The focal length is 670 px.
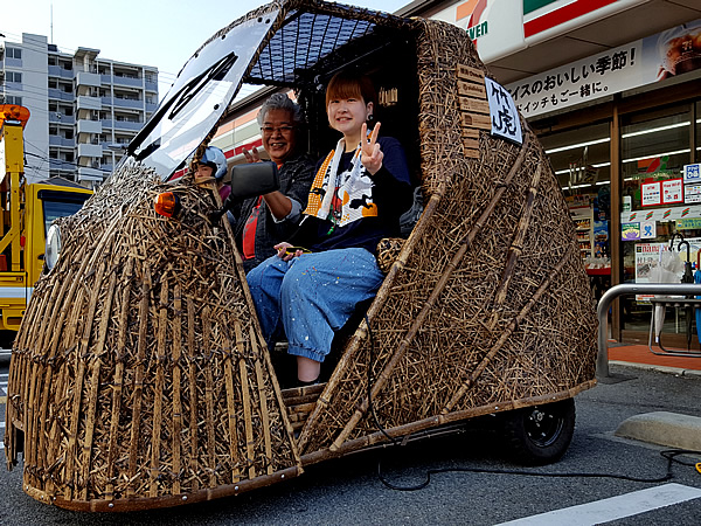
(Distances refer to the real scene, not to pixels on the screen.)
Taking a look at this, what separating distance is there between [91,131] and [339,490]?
78.9 metres

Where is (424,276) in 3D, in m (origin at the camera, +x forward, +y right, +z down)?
(3.32, 0.37, 0.07)

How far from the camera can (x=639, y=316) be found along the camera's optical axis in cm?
899

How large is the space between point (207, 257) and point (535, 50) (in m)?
7.42

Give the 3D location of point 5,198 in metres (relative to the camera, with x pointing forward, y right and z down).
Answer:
(10.07, -5.20, -0.98)

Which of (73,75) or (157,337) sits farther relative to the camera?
(73,75)

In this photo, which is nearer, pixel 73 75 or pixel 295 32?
pixel 295 32

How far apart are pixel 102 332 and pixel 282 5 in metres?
1.63

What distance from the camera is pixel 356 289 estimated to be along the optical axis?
127 inches

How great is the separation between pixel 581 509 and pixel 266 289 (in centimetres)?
182

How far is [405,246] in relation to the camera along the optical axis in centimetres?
327

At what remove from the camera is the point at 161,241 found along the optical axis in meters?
2.68

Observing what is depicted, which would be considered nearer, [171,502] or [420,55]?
[171,502]

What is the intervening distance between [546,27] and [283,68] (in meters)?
5.00

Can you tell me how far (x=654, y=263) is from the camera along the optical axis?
342 inches

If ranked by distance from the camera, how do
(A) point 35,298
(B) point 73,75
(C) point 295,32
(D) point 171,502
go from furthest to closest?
(B) point 73,75
(C) point 295,32
(A) point 35,298
(D) point 171,502

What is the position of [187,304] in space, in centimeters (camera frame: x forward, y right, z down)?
(265, -65, 16)

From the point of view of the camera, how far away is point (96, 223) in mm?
2951

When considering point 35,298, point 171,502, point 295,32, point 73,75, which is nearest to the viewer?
point 171,502

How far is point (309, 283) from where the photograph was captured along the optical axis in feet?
10.2

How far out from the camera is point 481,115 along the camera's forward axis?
146 inches

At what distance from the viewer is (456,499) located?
323cm

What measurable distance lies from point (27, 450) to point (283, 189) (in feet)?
6.79
